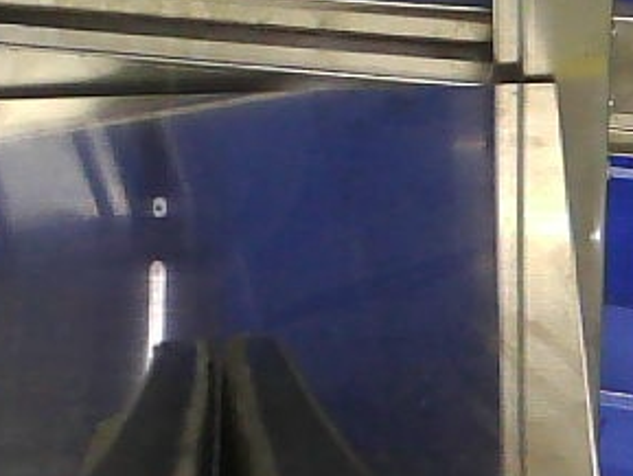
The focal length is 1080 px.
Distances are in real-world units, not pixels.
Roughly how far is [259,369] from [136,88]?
1.992 ft

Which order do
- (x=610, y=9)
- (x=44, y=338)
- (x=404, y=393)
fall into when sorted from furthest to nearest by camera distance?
(x=610, y=9), (x=44, y=338), (x=404, y=393)

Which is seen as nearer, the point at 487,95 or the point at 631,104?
the point at 487,95

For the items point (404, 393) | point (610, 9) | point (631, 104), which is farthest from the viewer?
point (631, 104)

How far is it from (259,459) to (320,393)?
0.376 m

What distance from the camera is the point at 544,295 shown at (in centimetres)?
50.1

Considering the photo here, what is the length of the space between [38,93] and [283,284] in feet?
0.898

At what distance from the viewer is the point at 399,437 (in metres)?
0.442

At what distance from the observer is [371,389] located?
18.29 inches

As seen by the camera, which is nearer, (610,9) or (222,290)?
(222,290)

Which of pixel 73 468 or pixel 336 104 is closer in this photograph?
pixel 73 468

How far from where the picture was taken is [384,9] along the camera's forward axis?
0.684 meters

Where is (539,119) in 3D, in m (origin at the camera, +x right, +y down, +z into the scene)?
(0.123, -0.066, 0.610)

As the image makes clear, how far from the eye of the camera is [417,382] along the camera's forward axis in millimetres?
464

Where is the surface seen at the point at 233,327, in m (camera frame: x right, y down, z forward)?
(-0.038, 0.041, 0.501)

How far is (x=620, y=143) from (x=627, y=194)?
22.10 inches

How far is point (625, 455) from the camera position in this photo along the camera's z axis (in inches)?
40.37

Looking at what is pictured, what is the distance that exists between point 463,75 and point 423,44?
42 mm

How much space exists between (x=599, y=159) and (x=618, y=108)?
0.056 metres

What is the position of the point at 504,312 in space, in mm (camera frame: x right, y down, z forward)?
(82, 32, 494)

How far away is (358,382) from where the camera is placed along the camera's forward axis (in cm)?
46.7

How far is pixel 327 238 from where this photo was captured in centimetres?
54.8

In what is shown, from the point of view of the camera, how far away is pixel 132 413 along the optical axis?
97 millimetres
